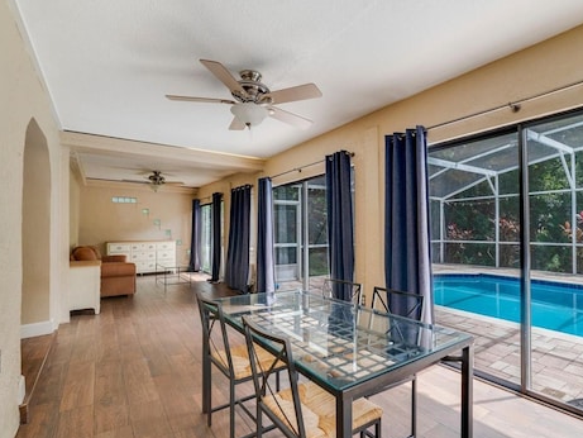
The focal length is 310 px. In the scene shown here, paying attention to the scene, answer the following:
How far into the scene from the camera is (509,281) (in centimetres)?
474

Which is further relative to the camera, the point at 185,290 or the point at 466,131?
the point at 185,290

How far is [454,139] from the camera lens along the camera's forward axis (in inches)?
106

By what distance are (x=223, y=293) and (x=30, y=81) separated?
471 centimetres

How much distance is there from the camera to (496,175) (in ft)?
12.0

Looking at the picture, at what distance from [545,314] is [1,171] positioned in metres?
5.90

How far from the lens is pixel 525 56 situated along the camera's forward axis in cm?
214

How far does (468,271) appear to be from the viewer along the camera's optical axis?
14.9 feet

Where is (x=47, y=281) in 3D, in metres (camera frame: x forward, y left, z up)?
(4.16, 2.87, -0.76)

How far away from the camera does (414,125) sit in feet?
9.92

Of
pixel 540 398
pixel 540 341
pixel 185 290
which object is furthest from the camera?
pixel 185 290

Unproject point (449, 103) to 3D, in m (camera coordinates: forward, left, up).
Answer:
(2.69, -1.44, 1.04)

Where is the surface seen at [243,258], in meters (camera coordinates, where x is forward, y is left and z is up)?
(6.58, 0.92, -0.83)

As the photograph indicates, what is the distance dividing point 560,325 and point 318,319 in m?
3.82

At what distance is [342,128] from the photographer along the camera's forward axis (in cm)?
400

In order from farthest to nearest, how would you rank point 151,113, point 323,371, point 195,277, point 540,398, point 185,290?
point 195,277 > point 185,290 > point 151,113 > point 540,398 > point 323,371

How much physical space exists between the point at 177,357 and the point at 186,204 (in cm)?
746

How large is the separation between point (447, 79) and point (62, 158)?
4.97m

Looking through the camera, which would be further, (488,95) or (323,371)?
(488,95)

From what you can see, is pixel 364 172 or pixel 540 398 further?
pixel 364 172

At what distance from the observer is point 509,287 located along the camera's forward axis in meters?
4.76

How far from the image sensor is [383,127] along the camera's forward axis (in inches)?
133

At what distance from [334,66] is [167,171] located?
548 cm
